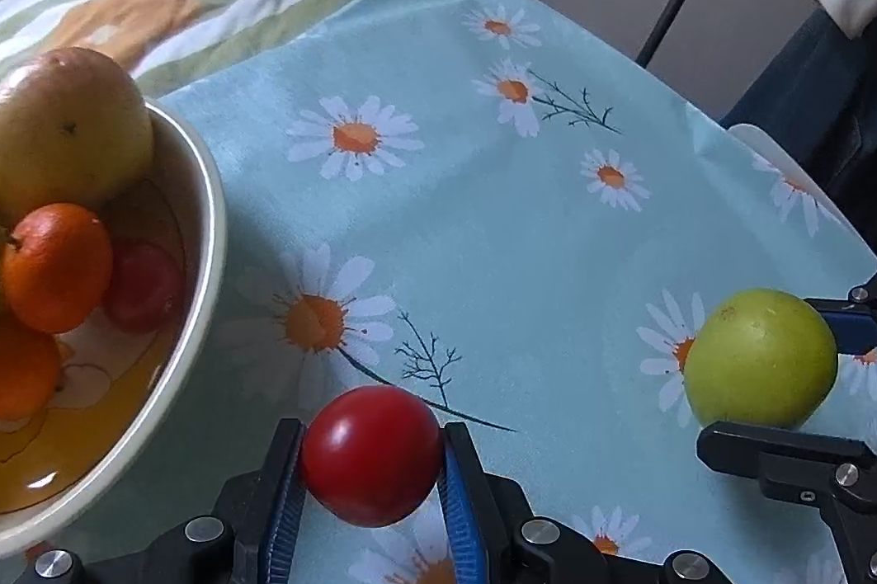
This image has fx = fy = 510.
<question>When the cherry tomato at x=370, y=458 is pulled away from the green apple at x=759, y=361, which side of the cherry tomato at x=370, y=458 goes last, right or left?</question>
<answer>right</answer>
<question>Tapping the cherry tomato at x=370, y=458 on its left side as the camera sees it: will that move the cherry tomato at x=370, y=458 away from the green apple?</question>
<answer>no</answer>
